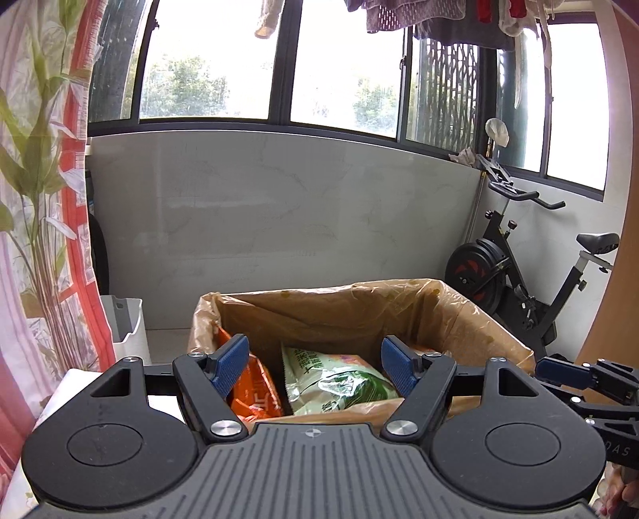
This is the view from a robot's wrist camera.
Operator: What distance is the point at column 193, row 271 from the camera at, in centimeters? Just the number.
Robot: 138.0
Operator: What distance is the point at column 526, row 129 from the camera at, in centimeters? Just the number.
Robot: 147.8
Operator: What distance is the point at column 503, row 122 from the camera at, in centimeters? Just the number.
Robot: 164.4
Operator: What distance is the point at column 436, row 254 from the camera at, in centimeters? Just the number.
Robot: 186.6
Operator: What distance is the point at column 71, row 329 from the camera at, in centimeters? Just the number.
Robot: 47.8
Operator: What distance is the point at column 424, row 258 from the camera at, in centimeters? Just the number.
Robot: 184.6
